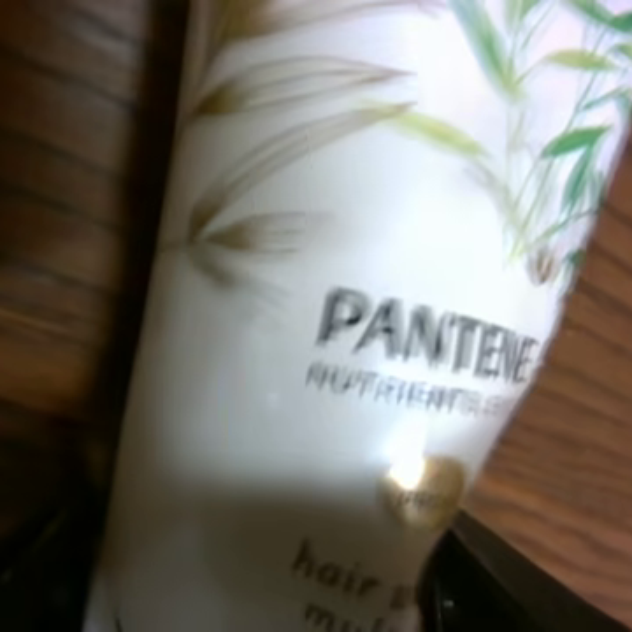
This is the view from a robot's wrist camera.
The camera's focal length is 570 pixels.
does the tool need to go right to center on the tube
True or false?
True
Vertical misalignment, gripper frame, to the tube: how much and which way? Report lengths in m. Use signs: + is down.
-0.064
